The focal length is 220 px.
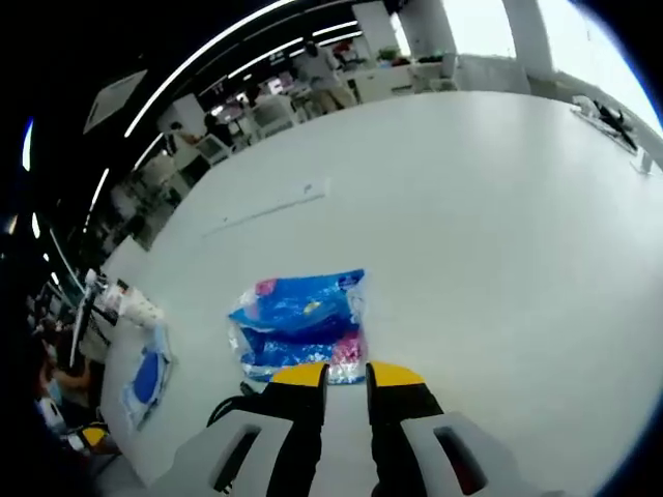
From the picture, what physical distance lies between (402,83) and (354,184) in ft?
9.87

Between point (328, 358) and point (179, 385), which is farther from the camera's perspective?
point (179, 385)

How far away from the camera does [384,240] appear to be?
9.54 inches

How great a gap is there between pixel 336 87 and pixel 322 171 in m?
2.32

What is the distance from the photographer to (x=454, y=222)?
22.5cm

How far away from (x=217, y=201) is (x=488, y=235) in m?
0.63

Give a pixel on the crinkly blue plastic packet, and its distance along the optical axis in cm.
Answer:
(300, 325), 18.4 cm

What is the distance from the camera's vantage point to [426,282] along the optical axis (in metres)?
0.20

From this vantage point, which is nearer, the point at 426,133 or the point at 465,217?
the point at 465,217

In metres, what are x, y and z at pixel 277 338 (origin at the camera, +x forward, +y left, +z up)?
(0.194, 0.062, -0.076)

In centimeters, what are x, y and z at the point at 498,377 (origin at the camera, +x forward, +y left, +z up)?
(11.9, -12.2, -9.3)

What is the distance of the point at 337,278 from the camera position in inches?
8.50

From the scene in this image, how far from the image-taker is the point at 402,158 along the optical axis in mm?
341

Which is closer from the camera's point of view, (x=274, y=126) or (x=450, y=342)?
(x=450, y=342)

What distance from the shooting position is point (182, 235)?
496mm

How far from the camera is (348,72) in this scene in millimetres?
2009

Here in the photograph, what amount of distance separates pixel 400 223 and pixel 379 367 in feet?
0.62

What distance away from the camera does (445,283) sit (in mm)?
187
